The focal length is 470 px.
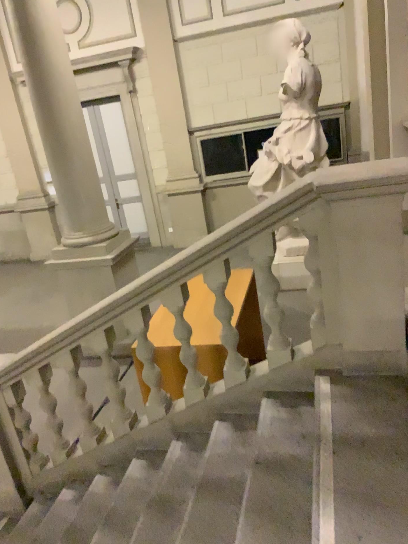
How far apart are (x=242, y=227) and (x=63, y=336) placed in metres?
1.34

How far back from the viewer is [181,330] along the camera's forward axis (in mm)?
2722

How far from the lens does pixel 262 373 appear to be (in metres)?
2.67

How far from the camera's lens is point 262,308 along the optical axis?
2.57m

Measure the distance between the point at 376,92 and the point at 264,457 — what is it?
3.48 m

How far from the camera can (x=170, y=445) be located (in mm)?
2858

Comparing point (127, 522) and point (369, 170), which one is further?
point (127, 522)

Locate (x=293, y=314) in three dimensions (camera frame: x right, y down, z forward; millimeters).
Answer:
(485, 234, 2541)

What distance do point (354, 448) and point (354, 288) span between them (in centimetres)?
74

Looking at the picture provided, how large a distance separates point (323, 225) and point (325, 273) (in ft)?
0.82

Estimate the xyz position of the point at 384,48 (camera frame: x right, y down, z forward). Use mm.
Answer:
(1547, -1912, 3972)

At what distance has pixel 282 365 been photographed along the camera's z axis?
262 centimetres

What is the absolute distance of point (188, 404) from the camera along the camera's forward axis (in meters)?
2.92

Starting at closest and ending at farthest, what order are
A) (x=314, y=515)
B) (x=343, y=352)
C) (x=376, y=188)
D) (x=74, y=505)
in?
(x=314, y=515) < (x=376, y=188) < (x=343, y=352) < (x=74, y=505)

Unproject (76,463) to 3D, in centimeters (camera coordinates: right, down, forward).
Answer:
(-89, 134, 328)

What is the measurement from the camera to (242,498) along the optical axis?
201cm

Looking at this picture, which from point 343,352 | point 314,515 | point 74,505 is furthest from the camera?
point 74,505

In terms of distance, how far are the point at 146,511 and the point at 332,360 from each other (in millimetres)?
1258

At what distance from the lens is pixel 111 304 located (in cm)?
270

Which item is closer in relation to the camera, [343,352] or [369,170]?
[369,170]

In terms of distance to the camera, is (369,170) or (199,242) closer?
(369,170)

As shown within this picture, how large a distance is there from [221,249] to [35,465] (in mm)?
2252

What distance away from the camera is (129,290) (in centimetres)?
269
